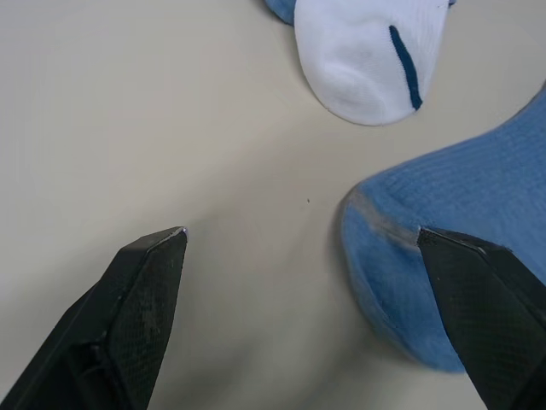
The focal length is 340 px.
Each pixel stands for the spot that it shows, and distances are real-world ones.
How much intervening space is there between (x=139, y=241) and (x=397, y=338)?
88 millimetres

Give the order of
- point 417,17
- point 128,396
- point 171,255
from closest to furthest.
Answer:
point 128,396, point 171,255, point 417,17

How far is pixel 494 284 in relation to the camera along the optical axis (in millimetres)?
67

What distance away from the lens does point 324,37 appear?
15.4 centimetres

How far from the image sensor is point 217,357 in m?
0.099

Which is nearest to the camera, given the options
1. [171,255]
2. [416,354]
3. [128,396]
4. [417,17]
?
[128,396]

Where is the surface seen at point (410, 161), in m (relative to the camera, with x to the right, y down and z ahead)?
(0.061, -0.018, 0.149)

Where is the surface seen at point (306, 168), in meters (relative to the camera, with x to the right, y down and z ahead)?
(0.014, -0.014, 0.138)

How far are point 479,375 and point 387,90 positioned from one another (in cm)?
12.9

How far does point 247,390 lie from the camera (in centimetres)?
9.8

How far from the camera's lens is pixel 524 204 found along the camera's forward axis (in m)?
0.145

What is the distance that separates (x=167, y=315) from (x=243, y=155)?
0.073m

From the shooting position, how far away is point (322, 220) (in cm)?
12.8

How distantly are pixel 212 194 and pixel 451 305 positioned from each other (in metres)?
0.084

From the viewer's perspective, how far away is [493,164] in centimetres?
15.3

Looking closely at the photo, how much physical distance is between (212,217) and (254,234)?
0.054 ft

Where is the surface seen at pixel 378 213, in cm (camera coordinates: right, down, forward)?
(4.0, 0.4, 12.9)

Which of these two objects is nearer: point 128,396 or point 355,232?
point 128,396

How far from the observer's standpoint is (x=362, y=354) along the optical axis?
11.0 cm

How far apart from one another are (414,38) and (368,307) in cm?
12.4

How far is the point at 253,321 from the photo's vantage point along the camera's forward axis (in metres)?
0.108

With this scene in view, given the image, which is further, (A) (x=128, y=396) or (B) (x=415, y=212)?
(B) (x=415, y=212)
